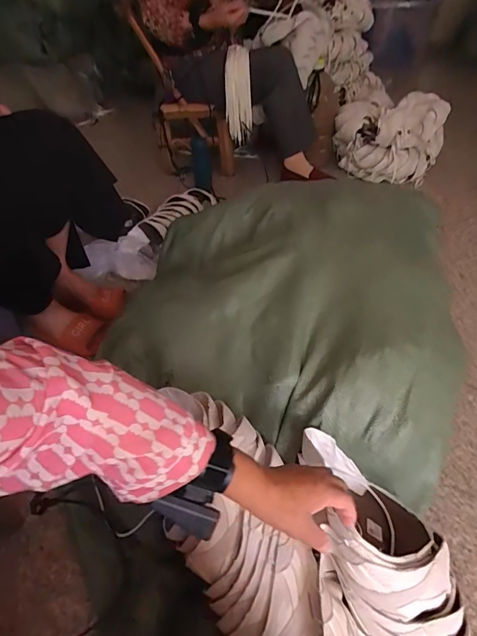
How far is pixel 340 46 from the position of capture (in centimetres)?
164.5

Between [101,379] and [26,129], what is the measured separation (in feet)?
2.087

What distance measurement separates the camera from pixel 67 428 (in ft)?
0.995

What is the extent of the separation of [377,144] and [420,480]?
1.238 meters

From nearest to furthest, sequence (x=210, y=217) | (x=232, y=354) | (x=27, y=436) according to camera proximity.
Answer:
(x=27, y=436)
(x=232, y=354)
(x=210, y=217)

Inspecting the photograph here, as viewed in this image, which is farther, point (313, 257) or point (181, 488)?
point (313, 257)

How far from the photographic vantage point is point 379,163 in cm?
149.0

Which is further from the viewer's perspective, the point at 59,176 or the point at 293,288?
the point at 59,176

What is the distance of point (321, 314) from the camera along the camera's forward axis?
0.706 metres

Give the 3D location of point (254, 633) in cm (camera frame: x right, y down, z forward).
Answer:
(2.0, 39.4, 49.4)

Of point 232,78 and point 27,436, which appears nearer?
point 27,436

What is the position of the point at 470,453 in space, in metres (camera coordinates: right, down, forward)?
(0.457, 0.267, 0.780)

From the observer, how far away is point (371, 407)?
0.606 meters

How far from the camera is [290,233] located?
2.649ft

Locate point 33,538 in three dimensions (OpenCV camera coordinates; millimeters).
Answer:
(-362, 390, 700)

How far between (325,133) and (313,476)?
1.432 metres

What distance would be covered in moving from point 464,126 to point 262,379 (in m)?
1.870

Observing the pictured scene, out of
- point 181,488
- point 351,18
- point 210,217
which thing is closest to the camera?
point 181,488

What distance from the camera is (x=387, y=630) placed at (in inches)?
19.93

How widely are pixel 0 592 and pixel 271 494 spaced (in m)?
0.586

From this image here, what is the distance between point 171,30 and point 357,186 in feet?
2.463

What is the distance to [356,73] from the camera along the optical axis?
1765 millimetres

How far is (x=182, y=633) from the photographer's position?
1.806 ft
